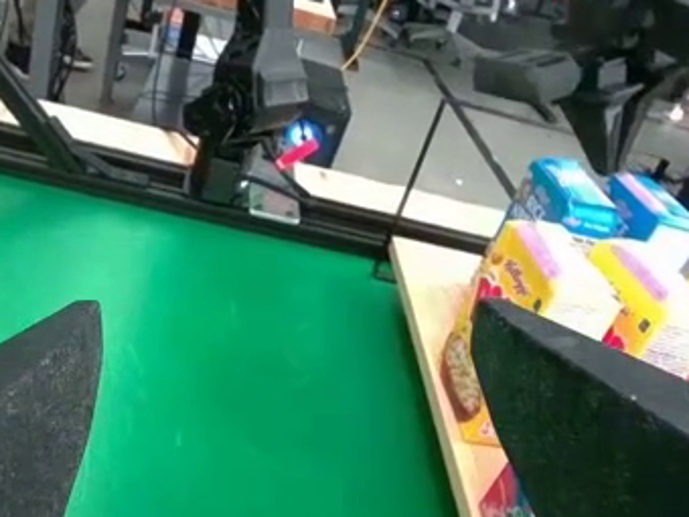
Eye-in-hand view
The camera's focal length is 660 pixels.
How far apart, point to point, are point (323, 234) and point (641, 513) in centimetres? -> 56.4cm
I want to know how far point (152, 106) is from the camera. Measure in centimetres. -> 246.1cm
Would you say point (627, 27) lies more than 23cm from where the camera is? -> Yes
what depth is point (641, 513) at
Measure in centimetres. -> 7.7cm
